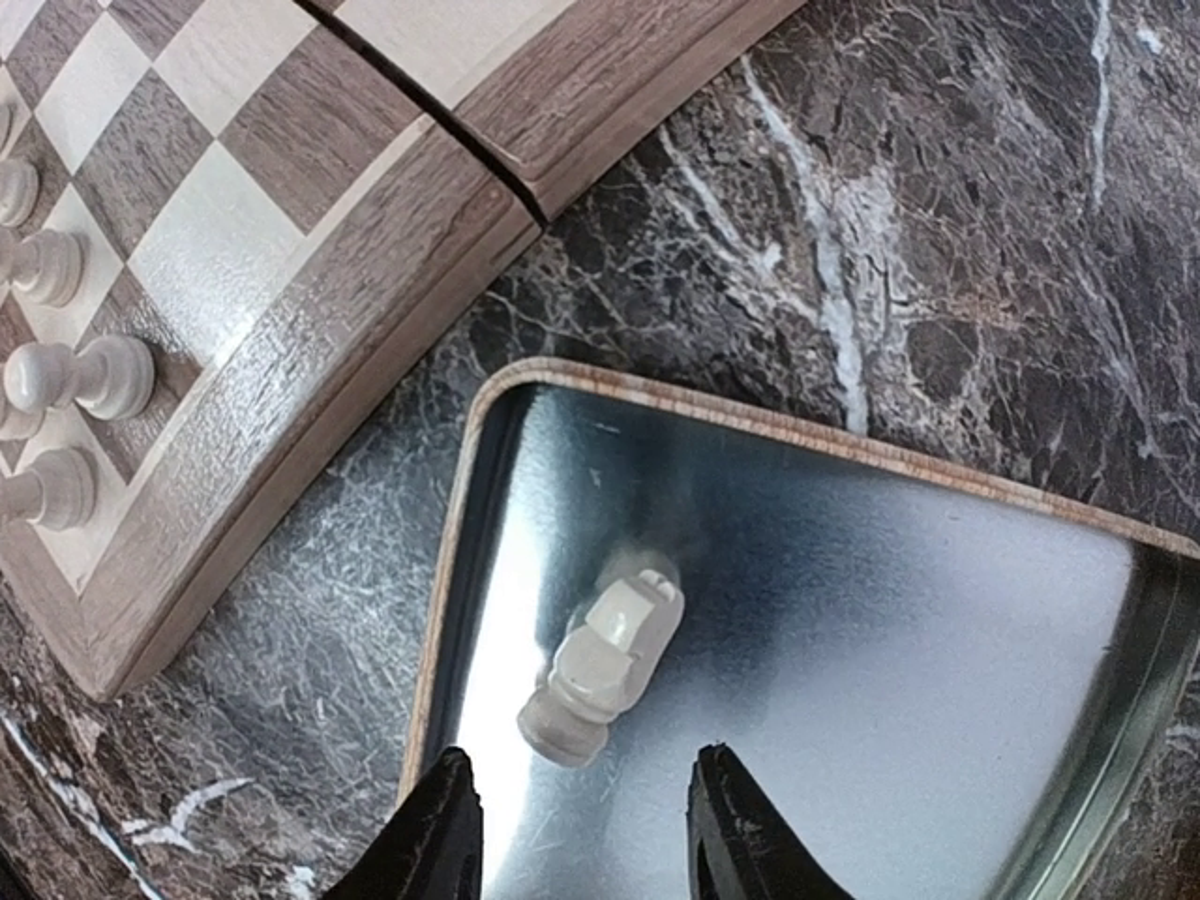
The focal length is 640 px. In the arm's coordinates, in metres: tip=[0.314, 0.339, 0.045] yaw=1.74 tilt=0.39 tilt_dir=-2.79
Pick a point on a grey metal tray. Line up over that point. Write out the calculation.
Grey metal tray: pixel (944, 666)
Where the gripper would land: (591, 736)
Gap right in the picture ≈ 0.074 m
Gap up in the picture ≈ 0.005 m
Picture right, in the arm's axes = (cos(yaw), sin(yaw)) = (cos(1.74), sin(1.74)) = (-0.168, 0.986)
Picture up, in the arm's axes = (-sin(yaw), cos(yaw)) = (-0.986, -0.168)
Move = gap right * picture right + gap up * picture up = 0.074 * (-0.168, 0.986) + 0.005 * (-0.986, -0.168) = (-0.017, 0.072) m
Goal = tip + move = (0.314, 0.339) + (-0.017, 0.072) = (0.297, 0.411) m
Distance to move = sqrt((-0.017)^2 + 0.072^2) = 0.074 m
Lined up before the move (within 0.02 m)? 0.074 >= 0.02, so no
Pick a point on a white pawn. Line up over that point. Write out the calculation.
White pawn: pixel (51, 495)
Where the gripper would land: (591, 736)
Gap right in the picture ≈ -0.101 m
Gap up in the picture ≈ 0.045 m
Picture right, in the arm's axes = (cos(yaw), sin(yaw)) = (cos(1.74), sin(1.74)) = (-0.168, 0.986)
Picture up, in the arm's axes = (-sin(yaw), cos(yaw)) = (-0.986, -0.168)
Move = gap right * picture right + gap up * picture up = -0.101 * (-0.168, 0.986) + 0.045 * (-0.986, -0.168) = (-0.027, -0.107) m
Goal = tip + move = (0.314, 0.339) + (-0.027, -0.107) = (0.287, 0.232) m
Distance to move = sqrt((-0.027)^2 + (-0.107)^2) = 0.110 m
Lined up before the move (within 0.02 m)? 0.110 >= 0.02, so no
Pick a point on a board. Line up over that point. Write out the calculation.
Board: pixel (285, 225)
Where the gripper would land: (591, 736)
Gap right in the picture ≈ -0.049 m
Gap up in the picture ≈ 0.089 m
Picture right, in the arm's axes = (cos(yaw), sin(yaw)) = (cos(1.74), sin(1.74)) = (-0.168, 0.986)
Picture up, in the arm's axes = (-sin(yaw), cos(yaw)) = (-0.986, -0.168)
Move = gap right * picture right + gap up * picture up = -0.049 * (-0.168, 0.986) + 0.089 * (-0.986, -0.168) = (-0.080, -0.063) m
Goal = tip + move = (0.314, 0.339) + (-0.080, -0.063) = (0.234, 0.276) m
Distance to move = sqrt((-0.080)^2 + (-0.063)^2) = 0.102 m
Lined up before the move (within 0.02 m)? 0.102 >= 0.02, so no
